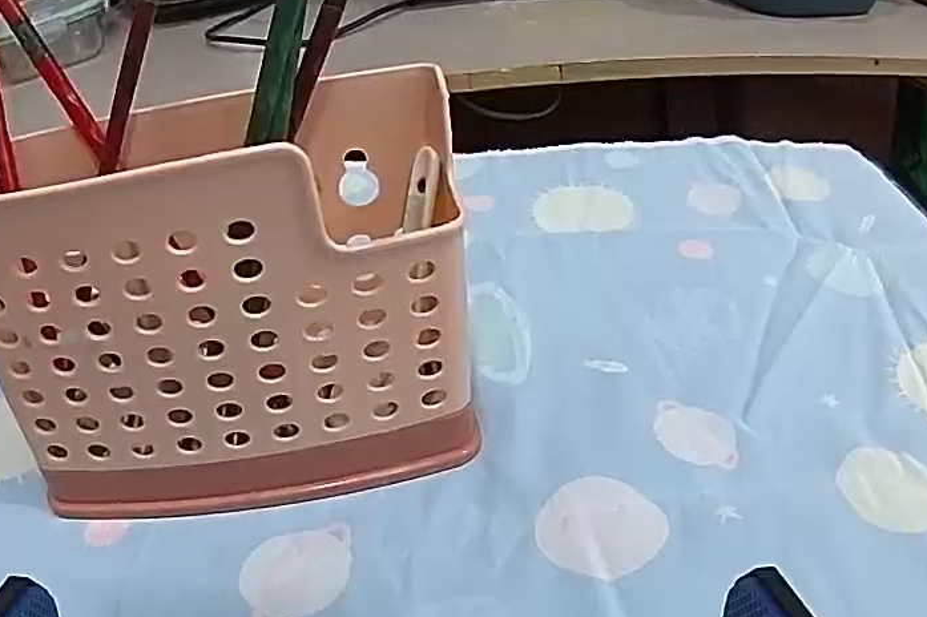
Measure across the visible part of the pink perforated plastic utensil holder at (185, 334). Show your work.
Physical size ~ 15.8 cm
Edge pixels: (175, 104), (244, 508)
Apparent size = sqrt((244 - 175)**2 + (508 - 104)**2) = 410 px
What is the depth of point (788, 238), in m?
0.426
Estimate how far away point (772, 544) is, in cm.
26.9
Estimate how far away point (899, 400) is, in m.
0.314
